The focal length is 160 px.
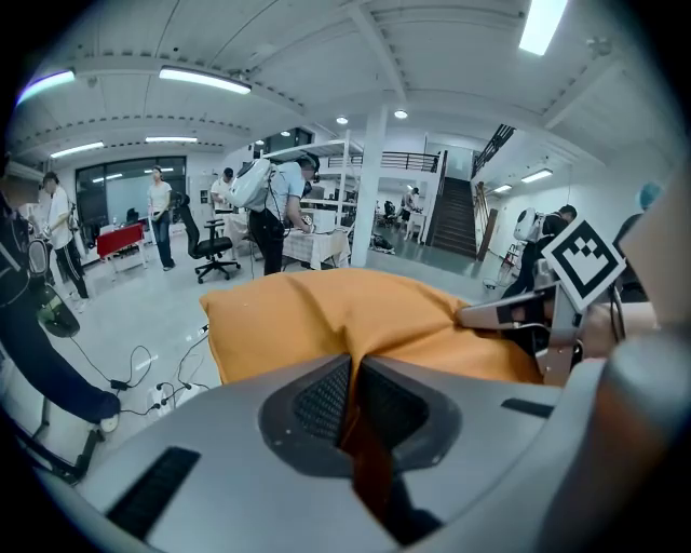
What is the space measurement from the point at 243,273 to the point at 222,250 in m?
0.417

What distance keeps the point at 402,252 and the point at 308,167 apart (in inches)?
83.21

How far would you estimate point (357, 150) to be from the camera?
2009 millimetres

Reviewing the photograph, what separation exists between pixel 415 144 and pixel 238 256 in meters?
8.012

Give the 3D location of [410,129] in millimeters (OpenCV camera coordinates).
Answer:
(2773, -6449, 5514)

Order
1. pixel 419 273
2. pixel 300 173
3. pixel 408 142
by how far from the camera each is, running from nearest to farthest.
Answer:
pixel 300 173 < pixel 419 273 < pixel 408 142

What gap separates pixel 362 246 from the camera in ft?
8.609

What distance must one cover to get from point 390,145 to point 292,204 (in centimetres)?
758.9

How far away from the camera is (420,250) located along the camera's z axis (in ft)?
10.496

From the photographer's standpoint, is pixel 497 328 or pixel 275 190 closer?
pixel 497 328

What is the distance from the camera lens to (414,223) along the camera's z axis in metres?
3.768

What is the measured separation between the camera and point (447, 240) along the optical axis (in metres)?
3.755

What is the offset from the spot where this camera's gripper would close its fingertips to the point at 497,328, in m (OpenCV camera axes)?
(0.152, 0.005, 0.025)

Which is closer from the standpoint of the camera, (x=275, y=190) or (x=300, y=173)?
(x=275, y=190)

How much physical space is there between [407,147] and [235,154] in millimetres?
6833

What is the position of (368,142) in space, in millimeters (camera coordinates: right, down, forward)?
(305, -1956, 2003)

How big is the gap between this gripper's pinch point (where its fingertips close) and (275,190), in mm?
1275

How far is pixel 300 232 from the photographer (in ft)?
5.413

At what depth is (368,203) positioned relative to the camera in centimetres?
235.5

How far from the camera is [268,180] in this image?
984 mm

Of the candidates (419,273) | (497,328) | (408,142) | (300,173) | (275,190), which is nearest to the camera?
(497,328)

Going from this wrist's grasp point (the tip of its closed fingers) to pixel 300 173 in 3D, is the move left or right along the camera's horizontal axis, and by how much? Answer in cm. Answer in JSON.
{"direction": "left", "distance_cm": 39.6}

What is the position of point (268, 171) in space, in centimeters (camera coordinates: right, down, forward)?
(-55.9, -73.0, 96.9)

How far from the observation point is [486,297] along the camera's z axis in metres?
1.942

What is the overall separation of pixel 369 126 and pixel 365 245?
6.085 feet
